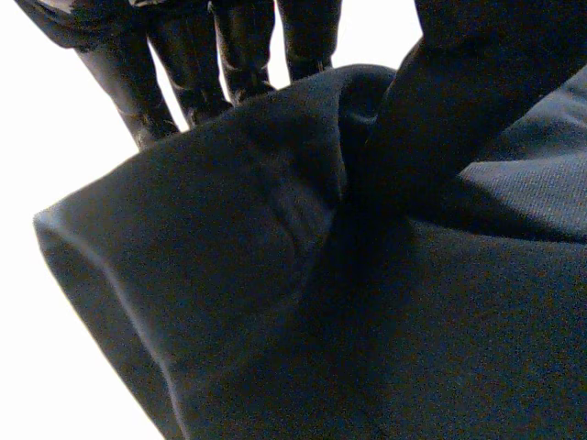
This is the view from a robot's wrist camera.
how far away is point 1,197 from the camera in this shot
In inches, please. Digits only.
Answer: 20.0
